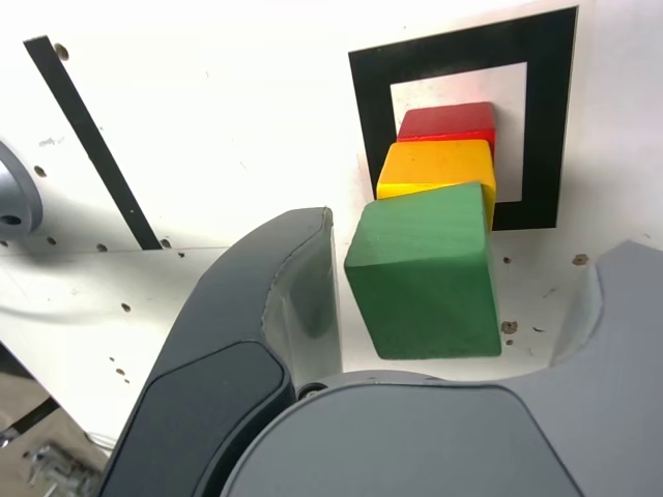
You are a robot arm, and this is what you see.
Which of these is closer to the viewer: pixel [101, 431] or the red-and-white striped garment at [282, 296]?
This photo doesn't show any red-and-white striped garment.
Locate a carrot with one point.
I don't see a carrot.
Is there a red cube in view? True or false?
true
